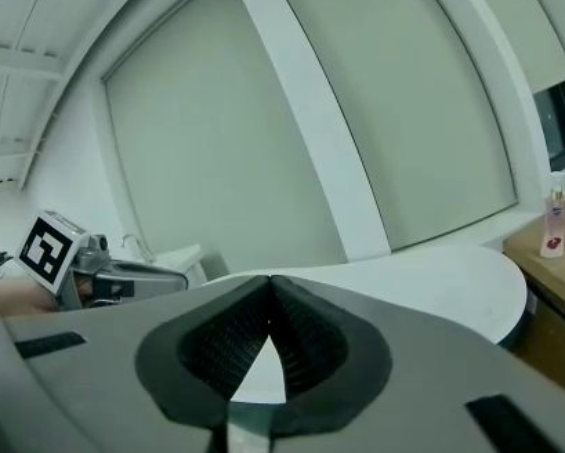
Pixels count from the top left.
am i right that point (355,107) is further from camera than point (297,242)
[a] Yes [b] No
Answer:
[b] No
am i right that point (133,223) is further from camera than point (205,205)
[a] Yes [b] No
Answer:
[a] Yes
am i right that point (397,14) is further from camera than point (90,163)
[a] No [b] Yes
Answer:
[a] No
